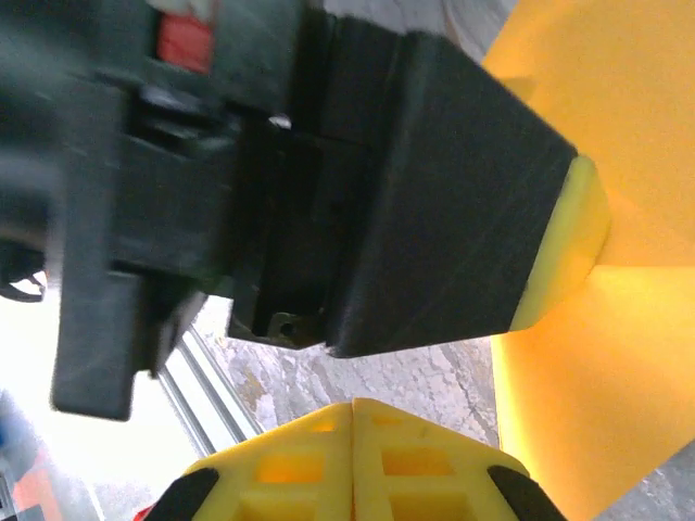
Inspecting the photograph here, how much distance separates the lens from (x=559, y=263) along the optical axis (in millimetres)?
79

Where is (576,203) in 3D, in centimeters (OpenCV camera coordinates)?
(4.1, -1.0, 7.6)

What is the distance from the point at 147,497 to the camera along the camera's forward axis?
0.952 ft

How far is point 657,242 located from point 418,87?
73 mm

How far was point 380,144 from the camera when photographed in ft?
0.23

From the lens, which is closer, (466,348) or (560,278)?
(560,278)

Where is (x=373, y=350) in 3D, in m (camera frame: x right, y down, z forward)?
(0.004, 0.017, 0.079)

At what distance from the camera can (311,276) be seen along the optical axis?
8.1 cm

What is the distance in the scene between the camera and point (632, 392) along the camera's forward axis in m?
0.10

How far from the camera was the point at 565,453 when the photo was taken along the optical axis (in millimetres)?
115

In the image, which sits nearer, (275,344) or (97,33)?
(97,33)

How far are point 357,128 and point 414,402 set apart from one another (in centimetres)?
10.4

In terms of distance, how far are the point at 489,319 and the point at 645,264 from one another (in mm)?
49

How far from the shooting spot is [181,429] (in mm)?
250

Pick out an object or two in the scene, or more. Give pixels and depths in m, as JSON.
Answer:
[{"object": "paper", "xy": [608, 369], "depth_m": 0.107}]

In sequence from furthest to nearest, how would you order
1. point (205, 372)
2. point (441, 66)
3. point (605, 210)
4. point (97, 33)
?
1. point (205, 372)
2. point (605, 210)
3. point (441, 66)
4. point (97, 33)

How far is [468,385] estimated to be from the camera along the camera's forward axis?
13.2cm
